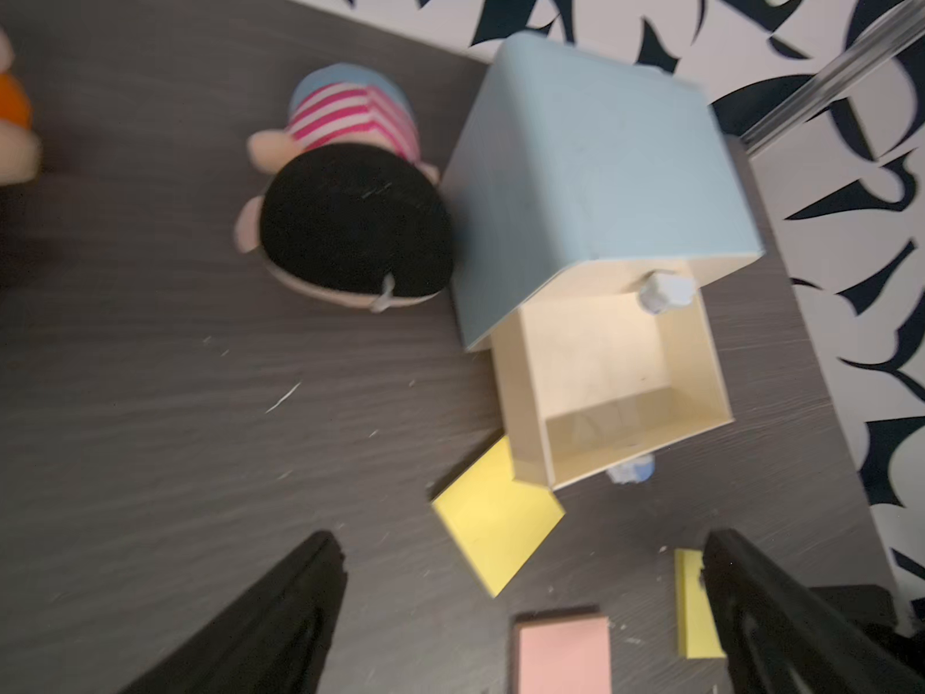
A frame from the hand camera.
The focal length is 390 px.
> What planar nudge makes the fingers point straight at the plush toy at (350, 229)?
9.0 cm left; 4.0 cm up
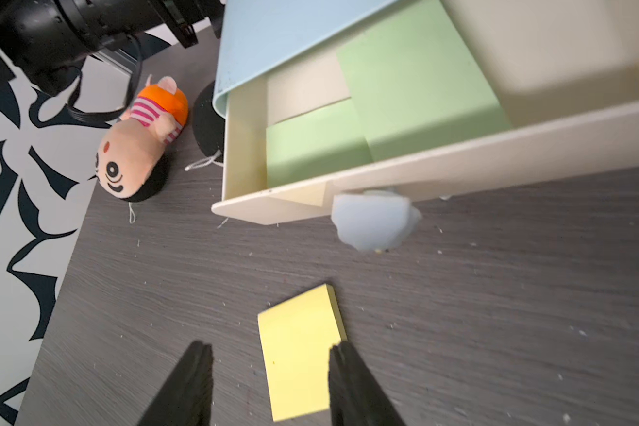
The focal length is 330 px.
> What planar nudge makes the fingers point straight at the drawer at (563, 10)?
12.3 cm right; 8.2 cm up
